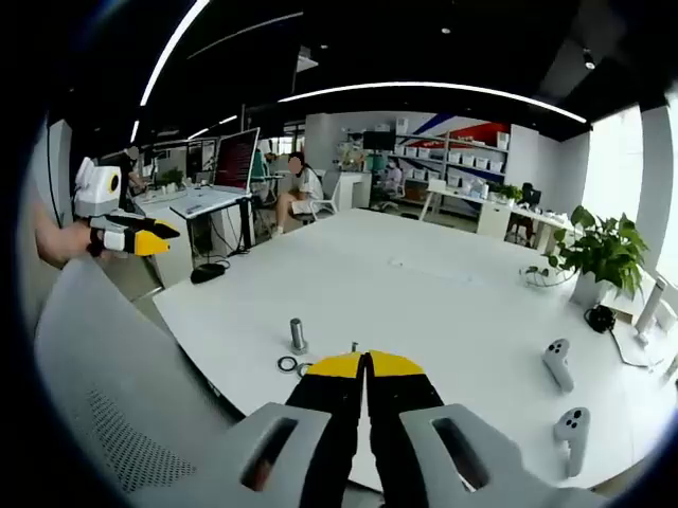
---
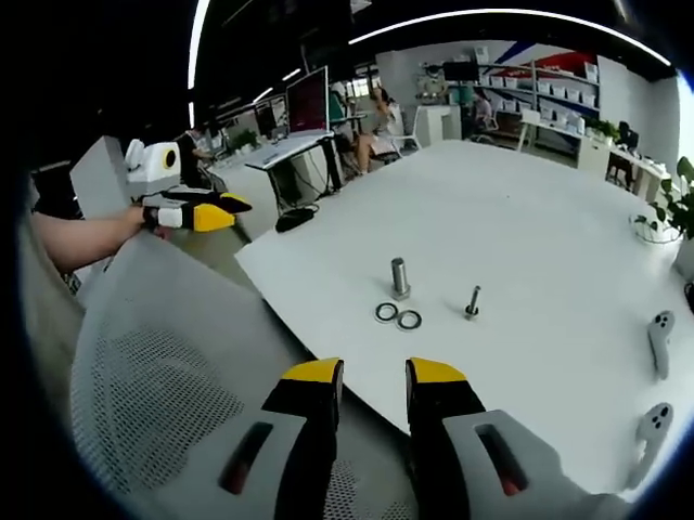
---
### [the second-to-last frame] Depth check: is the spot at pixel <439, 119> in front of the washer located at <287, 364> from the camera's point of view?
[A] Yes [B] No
B

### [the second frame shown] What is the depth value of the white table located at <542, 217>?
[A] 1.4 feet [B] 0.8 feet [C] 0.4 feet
A

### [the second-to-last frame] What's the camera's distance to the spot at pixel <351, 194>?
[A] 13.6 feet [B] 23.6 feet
A

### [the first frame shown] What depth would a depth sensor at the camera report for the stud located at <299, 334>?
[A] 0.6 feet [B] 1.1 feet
B

